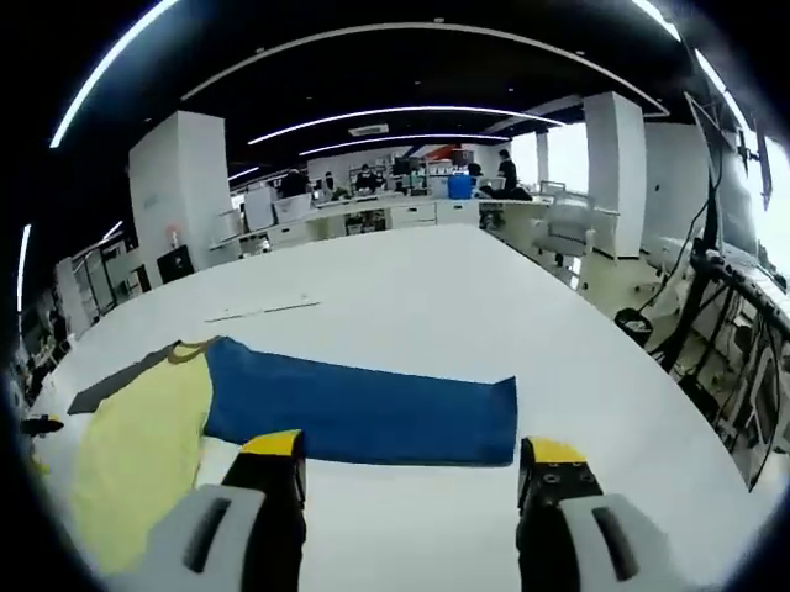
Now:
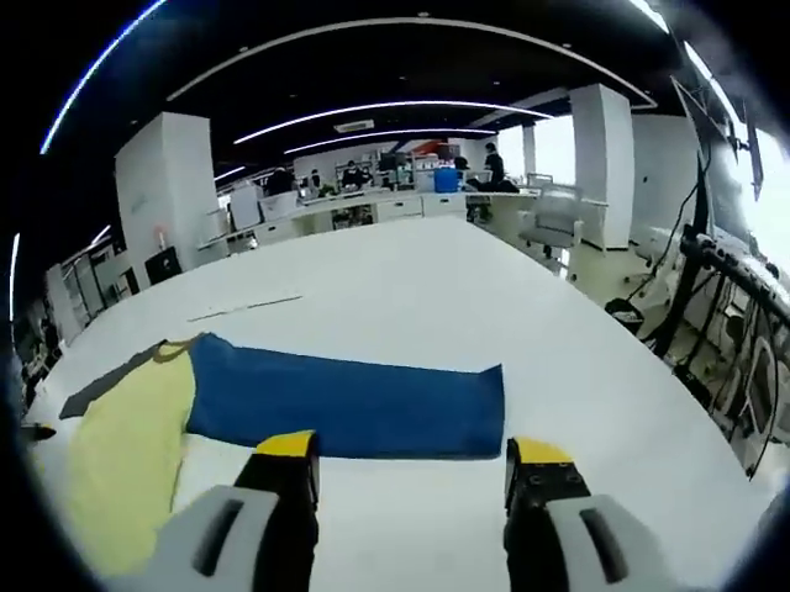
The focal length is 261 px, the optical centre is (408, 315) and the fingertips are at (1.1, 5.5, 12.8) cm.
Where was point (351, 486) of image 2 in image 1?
[362, 492]
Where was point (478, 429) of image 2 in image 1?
[491, 439]
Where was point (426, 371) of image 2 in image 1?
[439, 381]
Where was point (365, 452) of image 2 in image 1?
[379, 458]
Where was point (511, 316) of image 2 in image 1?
[523, 327]
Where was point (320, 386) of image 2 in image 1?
[334, 393]
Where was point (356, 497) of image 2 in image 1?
[366, 503]
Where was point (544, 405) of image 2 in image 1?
[555, 415]
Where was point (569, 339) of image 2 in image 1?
[579, 351]
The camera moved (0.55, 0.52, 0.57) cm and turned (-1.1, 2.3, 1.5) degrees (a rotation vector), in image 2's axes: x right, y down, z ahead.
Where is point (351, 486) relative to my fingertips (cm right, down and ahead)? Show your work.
Match in image 1: (362, 492)
Lens distortion: too large to triangulate
Depth ~ 14.6 cm
Right of the camera ~ -3.9 cm
Down from the camera ~ 11.6 cm
From the fingertips = (right, down, depth) - fingertips = (-3.9, 11.6, 14.6) - (1.1, 5.5, 12.8) = (-5.0, 6.1, 1.8) cm
Would closing now pinch that exact spot? no
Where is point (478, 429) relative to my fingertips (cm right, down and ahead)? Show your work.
Match in image 1: (491, 439)
Lens distortion: too large to triangulate
Depth ~ 17.5 cm
Right of the camera ~ 5.1 cm
Down from the camera ~ 8.4 cm
From the fingertips = (right, down, depth) - fingertips = (5.1, 8.4, 17.5) - (1.1, 5.5, 12.8) = (4.0, 2.9, 4.7) cm
Would closing now pinch that exact spot? no
